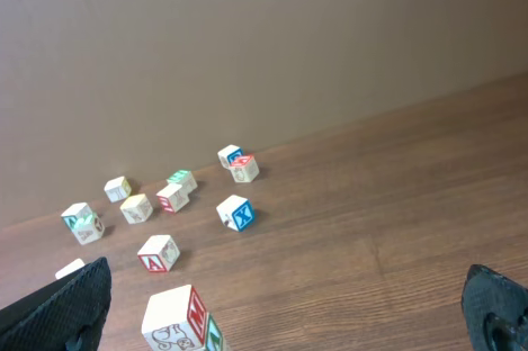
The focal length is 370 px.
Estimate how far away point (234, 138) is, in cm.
64.1
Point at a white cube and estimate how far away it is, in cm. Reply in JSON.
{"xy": [136, 208], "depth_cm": 53.4}
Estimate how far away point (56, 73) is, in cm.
57.6
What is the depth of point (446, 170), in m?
0.43
